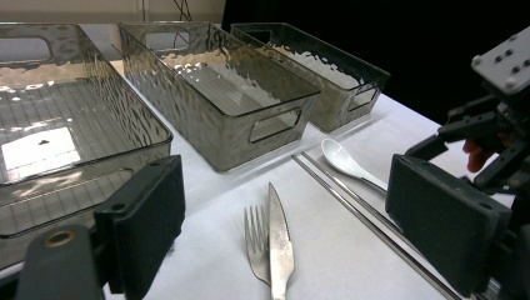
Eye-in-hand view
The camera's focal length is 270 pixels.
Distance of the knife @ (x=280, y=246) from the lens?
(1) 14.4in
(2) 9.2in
2

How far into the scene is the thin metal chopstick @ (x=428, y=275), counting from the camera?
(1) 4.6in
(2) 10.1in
2

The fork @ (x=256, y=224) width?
0.7in

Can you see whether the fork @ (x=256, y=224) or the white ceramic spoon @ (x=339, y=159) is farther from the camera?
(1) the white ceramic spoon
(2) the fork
1

